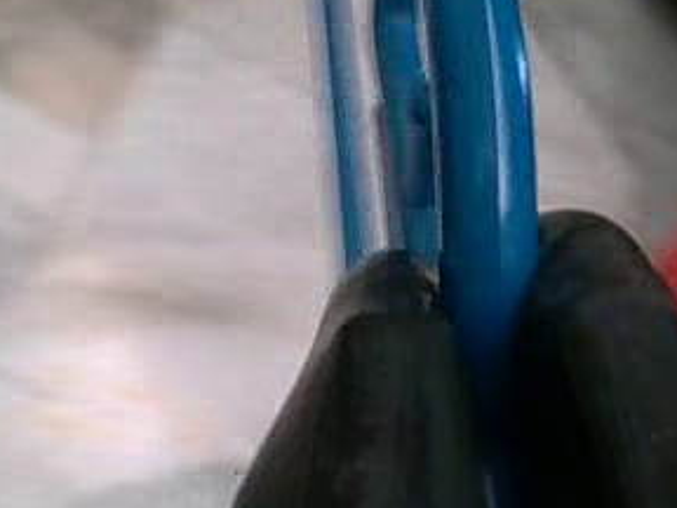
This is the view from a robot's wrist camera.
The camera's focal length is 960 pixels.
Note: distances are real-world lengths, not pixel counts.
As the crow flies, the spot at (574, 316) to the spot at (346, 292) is 2.0 cm.
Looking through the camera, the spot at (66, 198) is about 100.5 cm away.
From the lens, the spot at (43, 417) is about 87.7 cm away.
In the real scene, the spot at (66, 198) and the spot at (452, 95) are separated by 97.1 cm, point to point.
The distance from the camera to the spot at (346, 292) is 8.2 cm.
